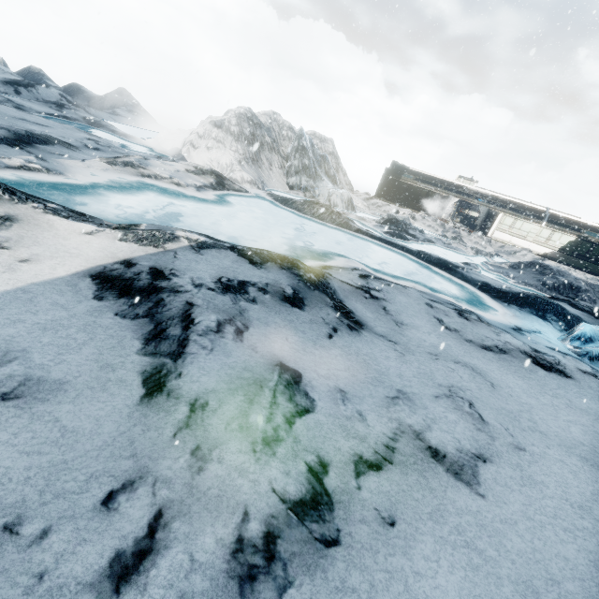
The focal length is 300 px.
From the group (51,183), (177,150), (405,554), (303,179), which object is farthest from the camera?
(303,179)

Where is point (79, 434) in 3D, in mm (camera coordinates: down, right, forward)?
(1226, -1998, 2715)

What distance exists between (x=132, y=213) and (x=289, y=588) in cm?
1088

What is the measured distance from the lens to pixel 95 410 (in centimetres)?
294

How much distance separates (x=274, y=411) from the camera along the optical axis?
3.42 meters

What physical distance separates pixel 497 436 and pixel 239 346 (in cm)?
401

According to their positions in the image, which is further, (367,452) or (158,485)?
(367,452)

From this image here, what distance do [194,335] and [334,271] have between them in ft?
20.3

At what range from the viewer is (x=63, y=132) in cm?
1745

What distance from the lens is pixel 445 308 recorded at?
8906mm

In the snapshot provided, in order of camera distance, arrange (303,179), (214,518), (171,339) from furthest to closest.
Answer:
(303,179) → (171,339) → (214,518)

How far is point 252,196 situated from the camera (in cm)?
1862

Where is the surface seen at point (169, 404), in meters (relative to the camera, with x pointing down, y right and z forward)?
(1.11, -1.37, 3.16)

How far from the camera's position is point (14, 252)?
15.1 feet

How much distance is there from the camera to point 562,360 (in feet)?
25.2

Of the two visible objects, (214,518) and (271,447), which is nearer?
(214,518)

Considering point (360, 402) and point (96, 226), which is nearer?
point (360, 402)

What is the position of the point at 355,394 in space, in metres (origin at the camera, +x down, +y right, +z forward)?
(1.34, 0.78, 4.21)

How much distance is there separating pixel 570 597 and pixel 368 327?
14.7 feet

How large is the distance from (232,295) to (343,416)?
2.73m

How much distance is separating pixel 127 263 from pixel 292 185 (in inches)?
920

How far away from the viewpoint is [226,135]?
74.4 ft

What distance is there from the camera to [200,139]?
22.6m
